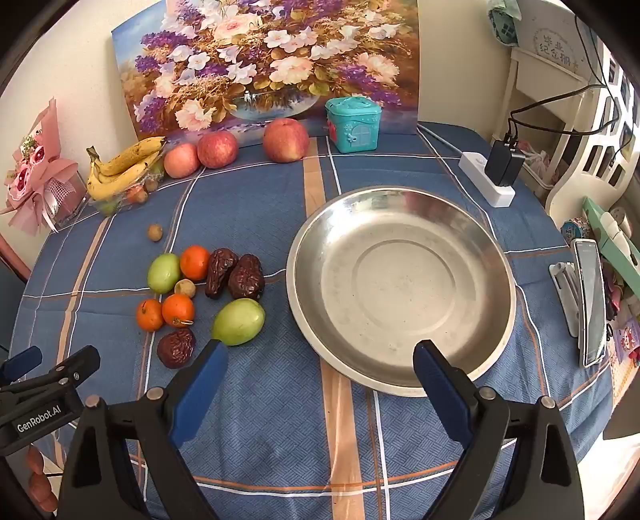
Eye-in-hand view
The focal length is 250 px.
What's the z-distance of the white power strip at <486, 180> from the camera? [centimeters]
It's 29.3 cm away.
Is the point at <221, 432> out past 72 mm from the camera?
yes
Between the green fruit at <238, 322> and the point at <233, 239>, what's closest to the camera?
The nearer one is the green fruit at <238, 322>.
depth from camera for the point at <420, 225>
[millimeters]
Estimated at 276 mm.
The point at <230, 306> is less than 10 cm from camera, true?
no
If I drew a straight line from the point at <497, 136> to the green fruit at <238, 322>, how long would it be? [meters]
0.694 m
